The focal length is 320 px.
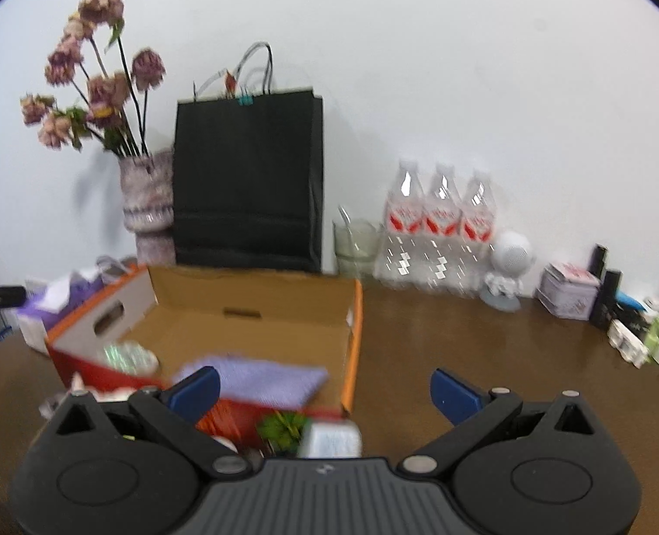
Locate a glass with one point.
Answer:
(355, 244)

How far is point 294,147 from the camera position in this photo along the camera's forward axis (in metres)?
0.449

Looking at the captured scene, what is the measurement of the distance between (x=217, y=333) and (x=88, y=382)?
193mm

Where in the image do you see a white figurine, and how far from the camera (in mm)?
(507, 267), 495 mm

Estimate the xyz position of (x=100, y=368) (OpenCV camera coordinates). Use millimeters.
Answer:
(-209, 87, 229)

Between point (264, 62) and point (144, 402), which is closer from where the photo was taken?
point (144, 402)

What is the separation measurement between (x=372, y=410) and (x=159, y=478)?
28.7cm

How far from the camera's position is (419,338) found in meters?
0.423

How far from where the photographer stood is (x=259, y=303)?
44.7cm

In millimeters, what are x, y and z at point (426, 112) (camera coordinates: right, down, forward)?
(166, -270, 498)

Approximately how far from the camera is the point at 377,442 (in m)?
0.260

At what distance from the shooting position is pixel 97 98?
1.192 ft

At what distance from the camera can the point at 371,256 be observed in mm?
554

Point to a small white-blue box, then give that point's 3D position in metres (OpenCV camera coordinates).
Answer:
(334, 439), at (0.003, 0.113, 0.192)

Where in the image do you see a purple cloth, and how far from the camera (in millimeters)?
(260, 377), 313 millimeters

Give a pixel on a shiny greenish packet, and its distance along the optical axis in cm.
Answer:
(125, 356), 28.8 cm

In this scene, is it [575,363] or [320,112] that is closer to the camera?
[575,363]

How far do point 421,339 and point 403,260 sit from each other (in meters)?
0.172

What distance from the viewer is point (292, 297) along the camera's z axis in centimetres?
43.8

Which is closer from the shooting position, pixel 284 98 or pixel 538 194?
pixel 284 98

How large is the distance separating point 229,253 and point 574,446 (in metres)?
0.537

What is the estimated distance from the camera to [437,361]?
1.233 ft
